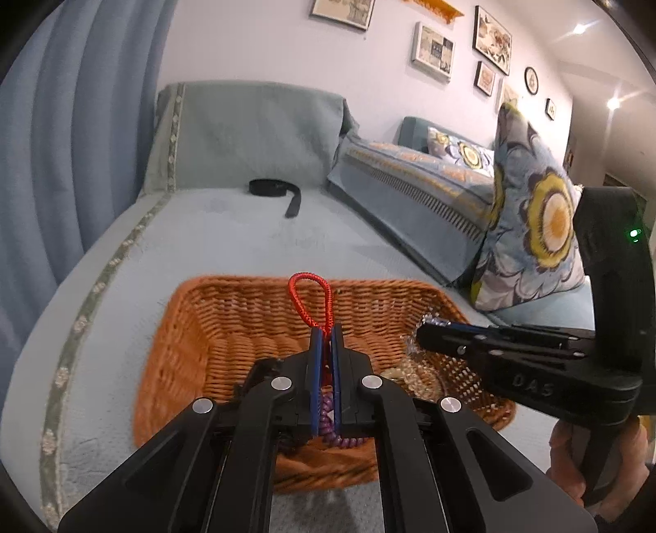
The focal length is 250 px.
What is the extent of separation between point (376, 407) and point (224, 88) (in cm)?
108.3

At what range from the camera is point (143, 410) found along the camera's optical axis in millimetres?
106

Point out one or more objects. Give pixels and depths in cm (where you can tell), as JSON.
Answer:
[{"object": "floral cushion", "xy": [533, 222], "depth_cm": 30.8}, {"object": "black band", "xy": [279, 191]}, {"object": "purple coil band", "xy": [330, 427]}, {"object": "orange wicker basket", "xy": [230, 328], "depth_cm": 24.6}, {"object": "blue curtain", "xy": [74, 144]}]

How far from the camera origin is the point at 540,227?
0.31m

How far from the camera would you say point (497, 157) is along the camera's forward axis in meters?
0.34

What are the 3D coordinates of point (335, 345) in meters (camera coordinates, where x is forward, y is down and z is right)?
(0.107, 0.032, 0.003)

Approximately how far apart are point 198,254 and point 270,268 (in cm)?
13.7

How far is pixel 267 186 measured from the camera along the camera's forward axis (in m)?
0.83

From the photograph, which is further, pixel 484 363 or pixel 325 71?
pixel 325 71

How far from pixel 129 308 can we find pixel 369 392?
328 millimetres

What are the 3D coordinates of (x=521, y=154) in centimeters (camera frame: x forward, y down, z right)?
(29.1, -19.4, 32.2)

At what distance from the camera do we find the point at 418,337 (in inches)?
6.41

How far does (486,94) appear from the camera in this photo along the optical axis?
1186 mm

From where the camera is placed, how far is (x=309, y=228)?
57.2cm

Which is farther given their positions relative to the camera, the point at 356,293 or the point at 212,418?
the point at 356,293

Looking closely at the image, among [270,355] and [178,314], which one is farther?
[270,355]

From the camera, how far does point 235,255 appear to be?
0.41 metres

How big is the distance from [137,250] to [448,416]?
516 mm
